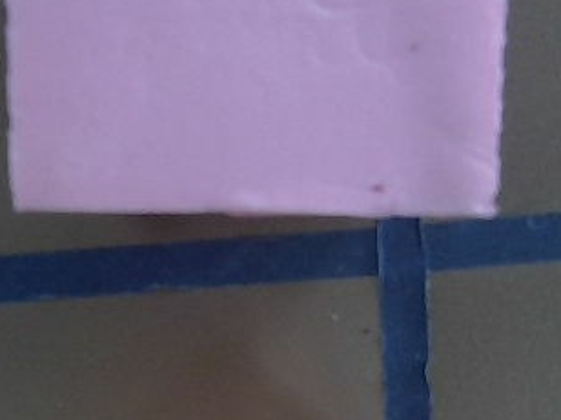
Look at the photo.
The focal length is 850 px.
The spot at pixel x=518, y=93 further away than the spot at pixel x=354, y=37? Yes.
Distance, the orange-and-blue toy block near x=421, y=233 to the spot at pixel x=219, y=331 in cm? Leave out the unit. Not in this picture.
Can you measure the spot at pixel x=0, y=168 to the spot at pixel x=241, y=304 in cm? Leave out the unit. 5.5
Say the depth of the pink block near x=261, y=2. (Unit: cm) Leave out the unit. 10.6
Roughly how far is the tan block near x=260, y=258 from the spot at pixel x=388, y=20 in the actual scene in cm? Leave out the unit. No tan block in this image.
